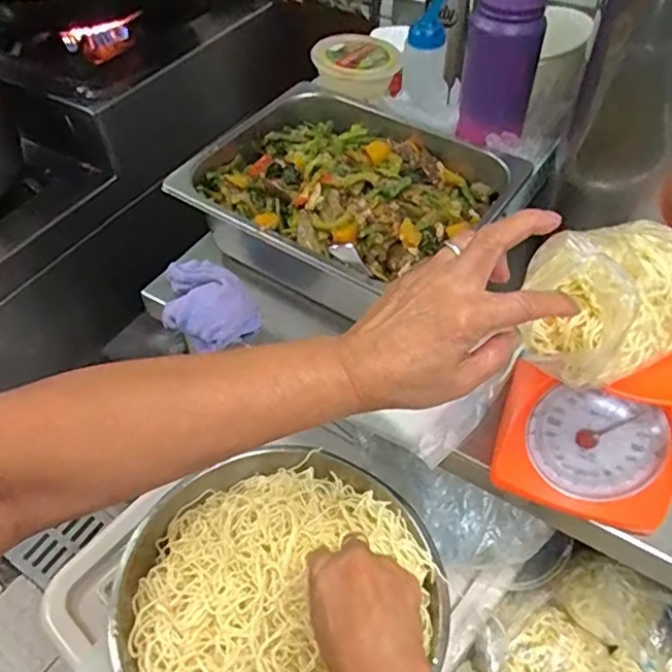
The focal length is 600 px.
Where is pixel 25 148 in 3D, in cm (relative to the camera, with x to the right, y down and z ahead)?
(-50.0, -30.1, 97.2)

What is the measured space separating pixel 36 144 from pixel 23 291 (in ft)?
0.917

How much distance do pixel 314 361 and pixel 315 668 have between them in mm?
297

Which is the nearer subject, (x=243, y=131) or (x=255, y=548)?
(x=255, y=548)

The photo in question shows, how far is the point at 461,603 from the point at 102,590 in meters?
0.391

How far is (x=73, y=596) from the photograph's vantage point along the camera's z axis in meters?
0.656

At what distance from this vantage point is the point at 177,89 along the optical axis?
38.03 inches

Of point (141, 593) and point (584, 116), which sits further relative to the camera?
point (584, 116)

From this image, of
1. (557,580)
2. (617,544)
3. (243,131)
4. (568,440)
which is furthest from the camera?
(243,131)

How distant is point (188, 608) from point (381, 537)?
0.589 ft

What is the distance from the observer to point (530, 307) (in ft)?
1.151

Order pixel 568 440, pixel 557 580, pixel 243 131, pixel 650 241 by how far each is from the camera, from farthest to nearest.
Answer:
pixel 243 131, pixel 557 580, pixel 568 440, pixel 650 241

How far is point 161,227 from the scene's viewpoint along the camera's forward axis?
991 mm

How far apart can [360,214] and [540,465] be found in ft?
1.035

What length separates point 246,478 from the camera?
630mm

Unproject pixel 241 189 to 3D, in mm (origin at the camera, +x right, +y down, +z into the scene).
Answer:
(-108, -167, 689)

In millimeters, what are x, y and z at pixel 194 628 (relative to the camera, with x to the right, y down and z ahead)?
(-119, 246, 508)

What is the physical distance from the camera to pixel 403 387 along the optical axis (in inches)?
13.80

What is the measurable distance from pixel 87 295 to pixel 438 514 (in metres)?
0.646

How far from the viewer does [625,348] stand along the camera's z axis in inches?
15.30

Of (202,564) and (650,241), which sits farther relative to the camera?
(202,564)

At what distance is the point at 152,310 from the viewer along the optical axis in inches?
27.83

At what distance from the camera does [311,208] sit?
650mm
